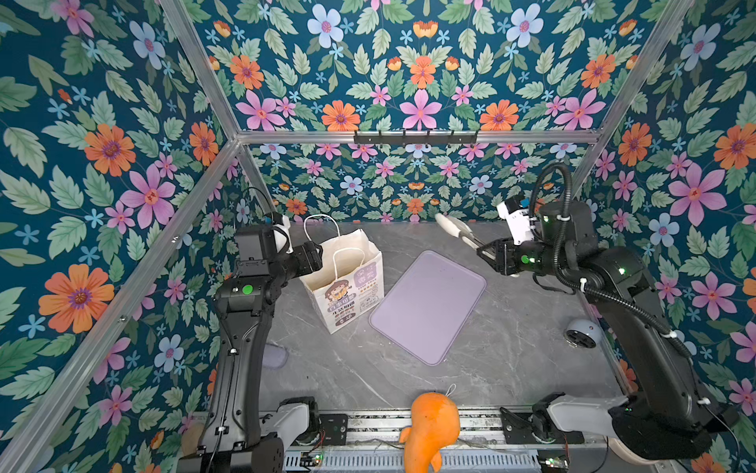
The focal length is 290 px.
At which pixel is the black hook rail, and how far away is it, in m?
(380, 139), 0.936 m
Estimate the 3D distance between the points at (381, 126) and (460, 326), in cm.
69.6
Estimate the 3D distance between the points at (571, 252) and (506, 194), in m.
0.78
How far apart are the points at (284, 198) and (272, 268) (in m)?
0.72
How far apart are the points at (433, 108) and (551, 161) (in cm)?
48.0
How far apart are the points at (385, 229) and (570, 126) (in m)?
0.74
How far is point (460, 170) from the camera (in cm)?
107.8
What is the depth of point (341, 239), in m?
0.84
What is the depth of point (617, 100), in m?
0.86
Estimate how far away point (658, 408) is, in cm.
39.9
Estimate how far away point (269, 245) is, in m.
0.52
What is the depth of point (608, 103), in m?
0.89
